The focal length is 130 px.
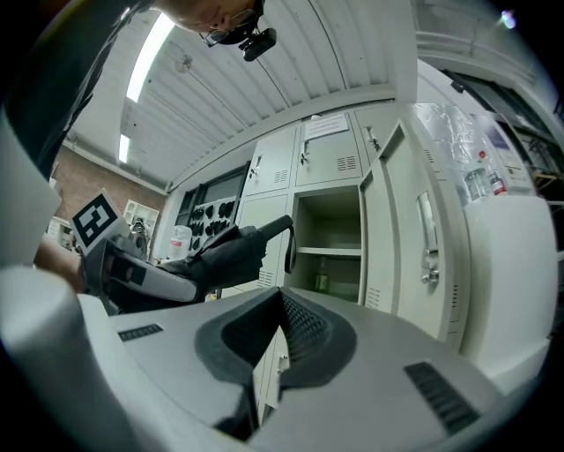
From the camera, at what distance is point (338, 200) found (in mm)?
535

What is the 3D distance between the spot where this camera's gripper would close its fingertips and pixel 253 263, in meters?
0.10

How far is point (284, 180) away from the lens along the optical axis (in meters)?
0.58

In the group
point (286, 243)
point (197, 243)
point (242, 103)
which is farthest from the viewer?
point (197, 243)

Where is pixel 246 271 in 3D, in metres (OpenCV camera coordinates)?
(-0.056, 0.074, 0.193)

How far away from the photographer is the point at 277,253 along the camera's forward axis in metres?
0.48

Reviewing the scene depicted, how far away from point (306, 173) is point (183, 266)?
0.52 meters

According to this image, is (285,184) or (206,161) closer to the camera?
(285,184)

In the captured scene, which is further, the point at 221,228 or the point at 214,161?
the point at 214,161

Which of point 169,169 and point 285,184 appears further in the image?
point 169,169

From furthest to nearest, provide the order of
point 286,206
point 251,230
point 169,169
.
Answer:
point 169,169
point 286,206
point 251,230

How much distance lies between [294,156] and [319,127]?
215 millimetres

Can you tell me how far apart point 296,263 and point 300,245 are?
9.5cm

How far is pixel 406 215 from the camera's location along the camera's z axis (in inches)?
7.65

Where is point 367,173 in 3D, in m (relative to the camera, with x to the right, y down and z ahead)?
(0.248, -0.146, 0.341)

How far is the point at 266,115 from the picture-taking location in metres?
1.58

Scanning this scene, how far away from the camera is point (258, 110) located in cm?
151.3

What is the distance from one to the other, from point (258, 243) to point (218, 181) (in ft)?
9.86

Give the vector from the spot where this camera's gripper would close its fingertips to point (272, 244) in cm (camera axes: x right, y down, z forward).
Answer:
(-3.2, 2.8, 40.1)

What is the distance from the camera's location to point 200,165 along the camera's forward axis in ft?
8.10

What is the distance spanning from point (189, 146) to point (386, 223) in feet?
10.52

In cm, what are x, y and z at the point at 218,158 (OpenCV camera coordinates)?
(-119.0, -118.4, 216.4)

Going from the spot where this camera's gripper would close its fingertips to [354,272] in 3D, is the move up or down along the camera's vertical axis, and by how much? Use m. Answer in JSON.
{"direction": "down", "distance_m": 0.219}

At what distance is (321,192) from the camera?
0.49 metres

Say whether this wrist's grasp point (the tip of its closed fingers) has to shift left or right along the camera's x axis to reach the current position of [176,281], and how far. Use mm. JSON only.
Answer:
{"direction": "left", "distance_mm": 119}

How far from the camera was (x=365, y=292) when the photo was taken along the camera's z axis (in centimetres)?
31.6

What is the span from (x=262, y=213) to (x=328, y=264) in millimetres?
485
